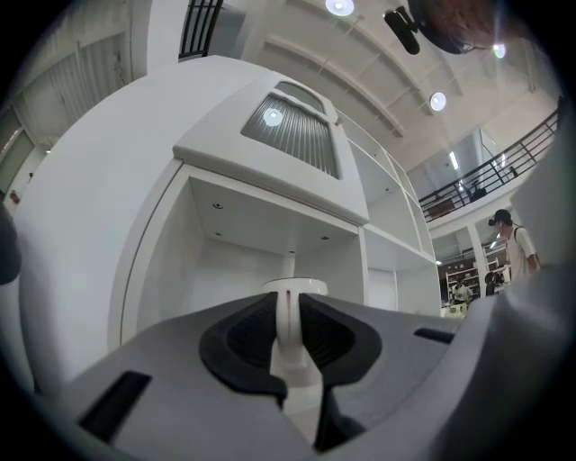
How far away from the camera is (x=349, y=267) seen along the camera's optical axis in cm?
20.9

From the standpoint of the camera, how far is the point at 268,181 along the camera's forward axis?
0.503 ft

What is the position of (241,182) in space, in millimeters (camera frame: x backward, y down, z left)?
(-149, -51, 53)

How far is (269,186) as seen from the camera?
159mm

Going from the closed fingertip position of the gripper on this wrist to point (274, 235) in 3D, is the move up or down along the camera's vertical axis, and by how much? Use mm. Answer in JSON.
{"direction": "up", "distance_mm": 35}

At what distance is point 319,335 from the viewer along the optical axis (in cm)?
6.8

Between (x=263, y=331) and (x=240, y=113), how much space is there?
0.899ft

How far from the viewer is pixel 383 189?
0.541 meters

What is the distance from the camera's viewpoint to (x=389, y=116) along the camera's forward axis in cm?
339.1

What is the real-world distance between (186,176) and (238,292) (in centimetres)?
30.1

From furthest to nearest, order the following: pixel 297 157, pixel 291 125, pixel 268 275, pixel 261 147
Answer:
pixel 268 275 > pixel 291 125 > pixel 297 157 > pixel 261 147

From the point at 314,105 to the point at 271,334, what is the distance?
556mm

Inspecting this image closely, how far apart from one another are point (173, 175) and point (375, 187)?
0.689 meters

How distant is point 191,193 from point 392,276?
0.968 m

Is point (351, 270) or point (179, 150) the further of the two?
point (351, 270)

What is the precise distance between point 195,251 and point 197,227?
69 millimetres

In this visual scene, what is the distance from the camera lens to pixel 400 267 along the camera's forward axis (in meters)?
0.557

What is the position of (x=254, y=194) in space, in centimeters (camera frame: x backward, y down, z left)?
(-15.3, -3.7, 3.8)

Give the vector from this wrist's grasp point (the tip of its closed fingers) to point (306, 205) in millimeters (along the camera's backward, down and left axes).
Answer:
(-69, -80, -18)

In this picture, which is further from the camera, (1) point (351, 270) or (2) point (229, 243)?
(2) point (229, 243)

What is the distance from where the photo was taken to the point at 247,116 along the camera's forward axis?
0.584 feet

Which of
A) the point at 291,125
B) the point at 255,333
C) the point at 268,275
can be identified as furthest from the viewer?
the point at 268,275

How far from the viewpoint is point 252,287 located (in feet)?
1.110

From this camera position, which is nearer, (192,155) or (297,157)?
(192,155)

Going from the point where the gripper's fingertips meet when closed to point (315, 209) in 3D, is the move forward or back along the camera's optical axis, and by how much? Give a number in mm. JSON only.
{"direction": "forward", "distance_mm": 74}

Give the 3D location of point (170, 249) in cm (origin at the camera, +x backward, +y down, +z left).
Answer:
(-12.6, 2.8, 13.3)

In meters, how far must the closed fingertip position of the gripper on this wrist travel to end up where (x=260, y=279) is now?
0.276
